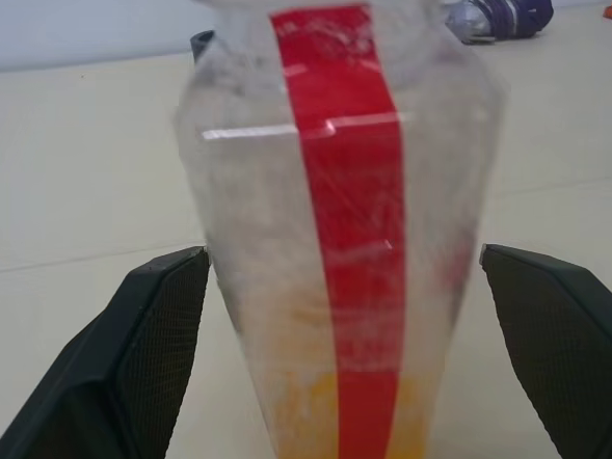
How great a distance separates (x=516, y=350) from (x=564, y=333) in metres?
0.017

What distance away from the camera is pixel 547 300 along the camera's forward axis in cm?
7.5

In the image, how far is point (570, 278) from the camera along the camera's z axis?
73 mm

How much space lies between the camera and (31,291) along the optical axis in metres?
0.211

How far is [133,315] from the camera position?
0.216 ft

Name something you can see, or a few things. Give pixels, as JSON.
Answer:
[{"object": "bottle", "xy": [342, 232]}]

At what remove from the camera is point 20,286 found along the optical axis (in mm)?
215

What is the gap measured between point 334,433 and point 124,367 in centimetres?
4.9

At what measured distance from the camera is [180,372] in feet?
0.255

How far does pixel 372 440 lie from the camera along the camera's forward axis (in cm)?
8.8

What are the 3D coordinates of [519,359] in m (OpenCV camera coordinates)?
(0.044, 0.027, 0.084)

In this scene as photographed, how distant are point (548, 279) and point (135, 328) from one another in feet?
0.237

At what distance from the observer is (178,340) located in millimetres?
78

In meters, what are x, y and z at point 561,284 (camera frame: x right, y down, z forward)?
(0.046, 0.010, 0.072)
